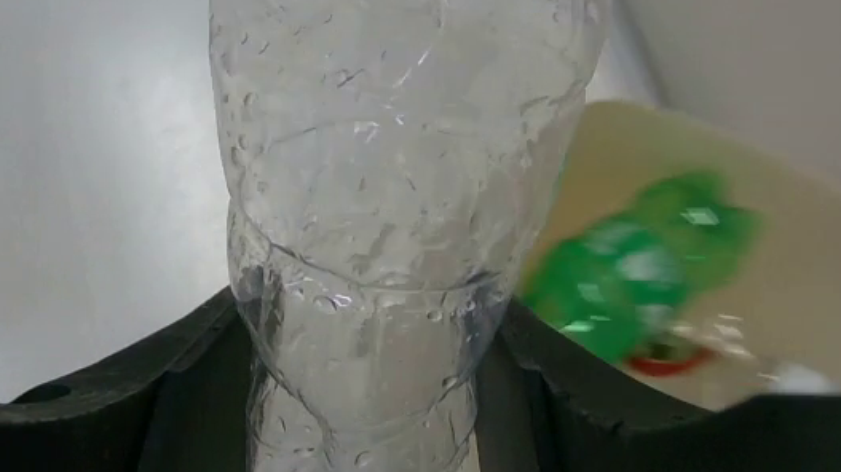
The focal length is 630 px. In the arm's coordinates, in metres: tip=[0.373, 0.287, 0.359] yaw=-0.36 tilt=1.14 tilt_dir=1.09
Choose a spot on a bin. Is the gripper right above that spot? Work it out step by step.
Bin: pixel (795, 219)
Going straight down, the gripper lands at: (277, 337)
Error right in the image: about 0.240 m
Error up in the image: about 0.051 m
Image right, in the arm's axes = (cos(yaw), sin(yaw)) = (cos(-0.36), sin(-0.36)) = (0.936, -0.352)
Image up, in the arm's axes = (-sin(yaw), cos(yaw)) = (0.352, 0.936)
Move = error right * image right + error up * image up = 0.240 * (0.936, -0.352) + 0.051 * (0.352, 0.936) = (0.243, -0.037) m
New position = tip + move = (0.373, 0.287) + (0.243, -0.037) = (0.616, 0.250) m
Length of the move = sqrt(0.243^2 + (-0.037)^2) = 0.246 m
Lined up (within 0.02 m)? 0.246 >= 0.02, so no
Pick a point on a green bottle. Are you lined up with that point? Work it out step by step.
Green bottle: pixel (635, 270)
Going straight down, the gripper lands at: (277, 337)
Error right in the image: about 0.139 m
Error up in the image: about 0.020 m
Image right, in the arm's axes = (cos(yaw), sin(yaw)) = (cos(-0.36), sin(-0.36)) = (0.936, -0.352)
Image up, in the arm's axes = (-sin(yaw), cos(yaw)) = (0.352, 0.936)
Move = error right * image right + error up * image up = 0.139 * (0.936, -0.352) + 0.020 * (0.352, 0.936) = (0.137, -0.030) m
New position = tip + move = (0.373, 0.287) + (0.137, -0.030) = (0.510, 0.257) m
Length of the move = sqrt(0.137^2 + (-0.030)^2) = 0.140 m
Lined up (within 0.02 m)? 0.140 >= 0.02, so no
